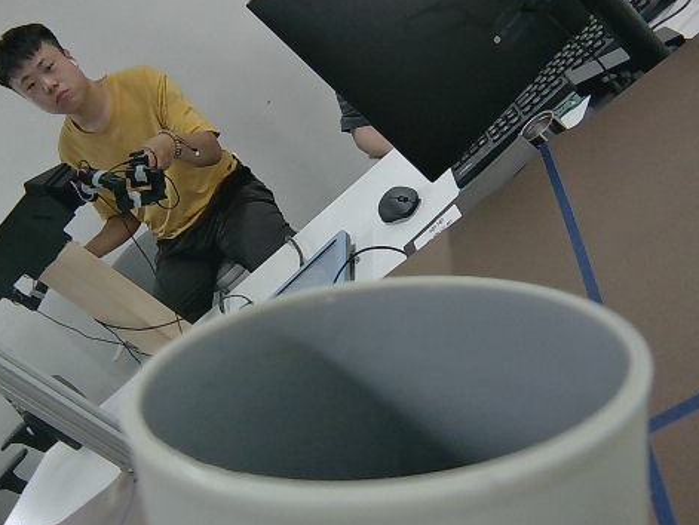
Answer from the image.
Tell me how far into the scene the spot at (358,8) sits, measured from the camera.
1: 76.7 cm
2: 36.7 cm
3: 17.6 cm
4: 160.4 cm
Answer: 1
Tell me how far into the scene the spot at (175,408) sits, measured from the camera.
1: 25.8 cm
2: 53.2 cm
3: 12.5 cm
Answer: 3
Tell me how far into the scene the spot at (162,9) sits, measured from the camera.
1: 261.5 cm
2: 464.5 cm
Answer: 1
